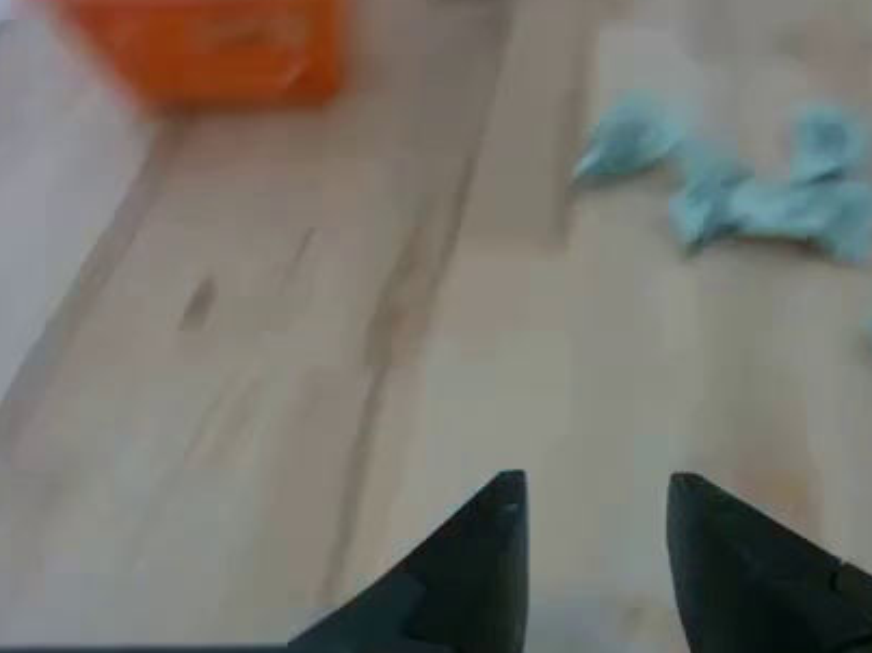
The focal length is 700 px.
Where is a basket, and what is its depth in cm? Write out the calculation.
Location: (206, 46)
Edges: (89, 46), (342, 46)
Size in pixels = 342 − 89 = 253 px
Real size ≈ 9.3 cm
Depth = focal length × real size / size in pixels = 700 × 9.3 / 253 = 25.7 cm
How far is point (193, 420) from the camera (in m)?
0.22
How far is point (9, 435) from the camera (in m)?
0.22
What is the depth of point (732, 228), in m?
0.28
